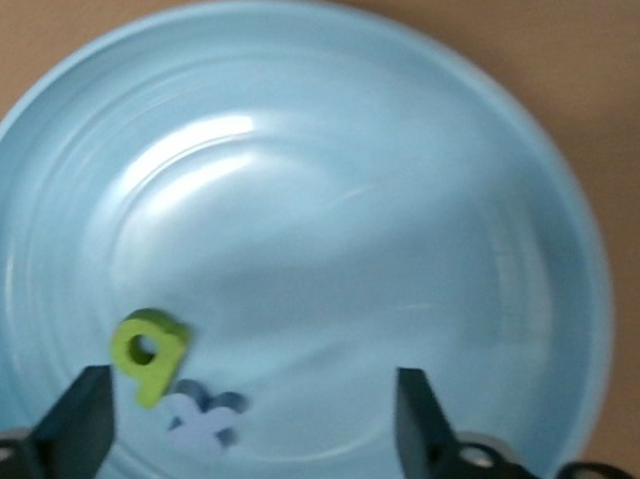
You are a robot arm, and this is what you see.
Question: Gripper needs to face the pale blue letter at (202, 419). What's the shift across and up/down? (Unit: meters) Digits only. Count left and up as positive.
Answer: [+0.020, -0.020]

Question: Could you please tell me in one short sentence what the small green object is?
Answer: It is a green piece shaped like the number 9 or the letter P.

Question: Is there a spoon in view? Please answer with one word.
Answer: No

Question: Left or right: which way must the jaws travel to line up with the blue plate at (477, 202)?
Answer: right

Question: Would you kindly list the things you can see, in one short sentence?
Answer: I can see a light blue plate, a green character-shaped piece, a pale blue piece and two dark gripper fingers on a brown surface.

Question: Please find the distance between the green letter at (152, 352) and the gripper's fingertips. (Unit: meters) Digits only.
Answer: 0.052

